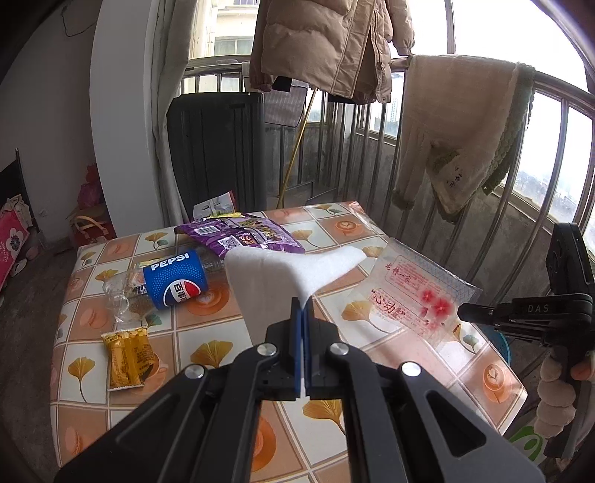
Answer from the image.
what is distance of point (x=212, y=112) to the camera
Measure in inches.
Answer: 32.5
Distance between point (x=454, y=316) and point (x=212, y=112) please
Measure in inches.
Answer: 42.0
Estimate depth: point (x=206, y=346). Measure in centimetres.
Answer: 23.5
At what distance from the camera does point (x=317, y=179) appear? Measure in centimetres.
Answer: 176.9
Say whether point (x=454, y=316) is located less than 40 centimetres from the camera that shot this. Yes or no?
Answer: yes
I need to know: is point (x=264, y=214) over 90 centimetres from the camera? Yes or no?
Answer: no
